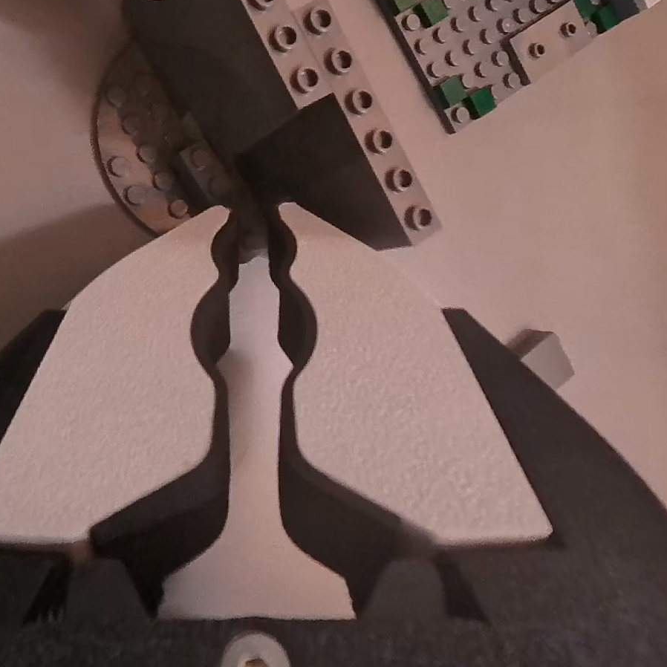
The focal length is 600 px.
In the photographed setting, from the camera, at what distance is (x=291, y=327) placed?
10.4 cm

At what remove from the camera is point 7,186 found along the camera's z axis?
0.132 m

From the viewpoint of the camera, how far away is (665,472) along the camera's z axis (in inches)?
9.43

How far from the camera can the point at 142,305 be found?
93 millimetres

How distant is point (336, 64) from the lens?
0.102m

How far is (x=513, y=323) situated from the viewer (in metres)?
0.205
